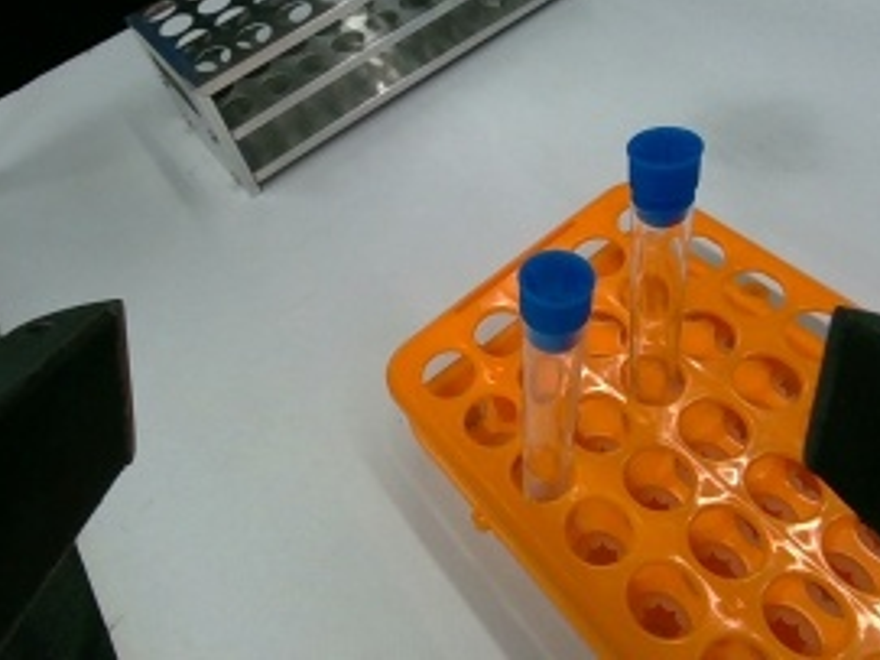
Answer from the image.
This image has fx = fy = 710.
Horizontal move in the image needed to bring the metal rack seen at [287, 43] to the blue cap seen at [660, 147]: right.
direction to move the orange rack seen at [699, 554] to reach the metal rack seen at [287, 43], left or right: left
The vertical direction in the picture that takes the orange rack seen at [699, 554] to the blue cap seen at [660, 147] is up.
the metal rack seen at [287, 43] is the destination; in depth from the camera, the orange rack seen at [699, 554] goes farther
The metal rack seen at [287, 43] is the target; the vertical direction the blue cap seen at [660, 147] needs to travel in the image is up.
the depth move for the metal rack seen at [287, 43] to reach the blue cap seen at [660, 147], relative to the camera, is closer
